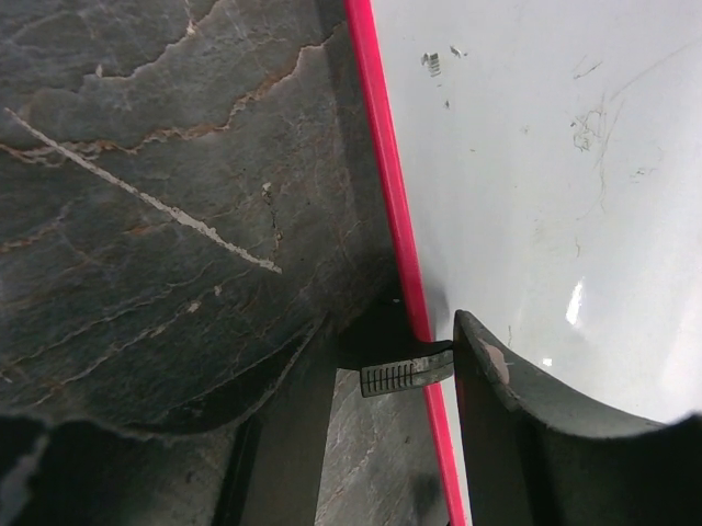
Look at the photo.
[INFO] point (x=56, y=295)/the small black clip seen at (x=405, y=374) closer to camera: point (x=56, y=295)
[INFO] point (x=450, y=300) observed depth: 148 millimeters
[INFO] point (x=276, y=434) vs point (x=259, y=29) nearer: point (x=276, y=434)
